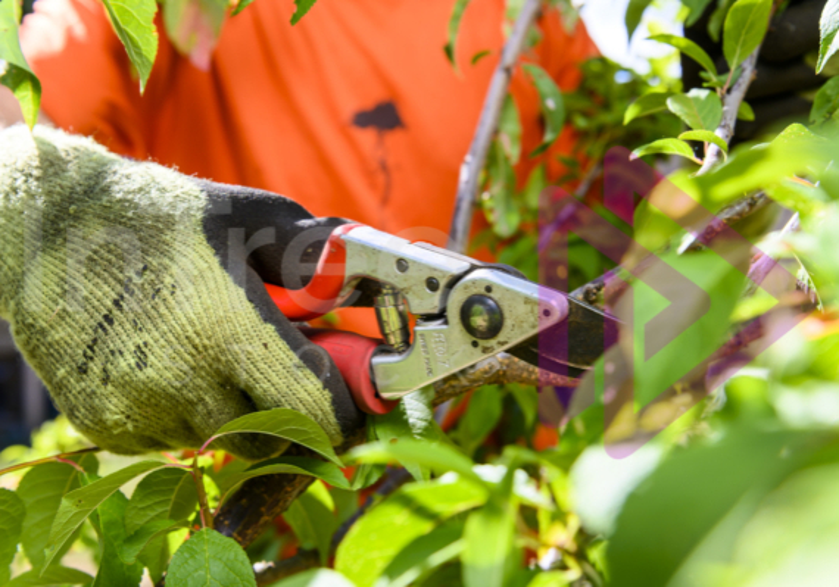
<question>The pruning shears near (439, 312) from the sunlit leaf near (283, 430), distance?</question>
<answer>9.2 centimetres</answer>
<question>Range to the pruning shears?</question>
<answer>38.0 centimetres</answer>
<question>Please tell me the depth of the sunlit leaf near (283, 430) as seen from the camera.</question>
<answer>34.6 centimetres</answer>
